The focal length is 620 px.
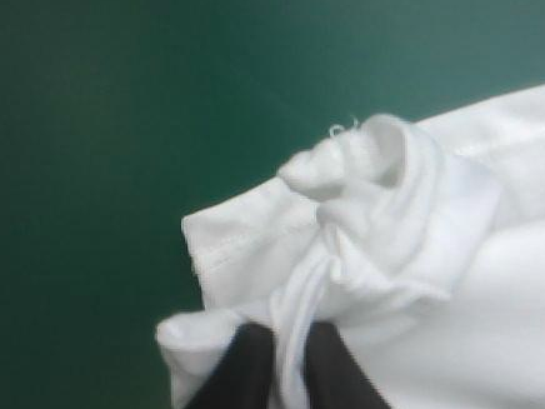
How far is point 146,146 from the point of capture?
0.25 metres

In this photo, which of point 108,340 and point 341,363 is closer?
point 341,363

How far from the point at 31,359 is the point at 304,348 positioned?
0.590ft

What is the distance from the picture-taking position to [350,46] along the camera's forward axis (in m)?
0.24

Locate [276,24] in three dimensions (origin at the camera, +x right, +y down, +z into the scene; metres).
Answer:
(0.002, -0.071, 0.243)

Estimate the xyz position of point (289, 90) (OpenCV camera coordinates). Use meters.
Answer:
(0.007, -0.044, 0.238)

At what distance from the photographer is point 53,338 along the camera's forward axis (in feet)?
0.81

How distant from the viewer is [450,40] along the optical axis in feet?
0.75

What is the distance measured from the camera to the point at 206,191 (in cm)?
23.9

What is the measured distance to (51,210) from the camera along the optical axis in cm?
25.4

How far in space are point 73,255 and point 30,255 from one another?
1.9 centimetres

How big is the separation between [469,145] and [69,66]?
16.3 centimetres

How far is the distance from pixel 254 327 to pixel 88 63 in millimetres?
181

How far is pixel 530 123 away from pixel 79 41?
0.18m

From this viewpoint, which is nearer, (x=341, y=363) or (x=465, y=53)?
(x=341, y=363)

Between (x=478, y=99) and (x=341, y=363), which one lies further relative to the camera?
(x=478, y=99)

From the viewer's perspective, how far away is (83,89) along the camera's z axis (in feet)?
0.84

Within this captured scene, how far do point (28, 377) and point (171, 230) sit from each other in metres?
0.08

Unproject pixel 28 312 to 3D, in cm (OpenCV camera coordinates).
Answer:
(-9.8, 4.3, 25.2)

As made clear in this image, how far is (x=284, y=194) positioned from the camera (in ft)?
0.74

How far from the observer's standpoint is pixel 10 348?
252 millimetres
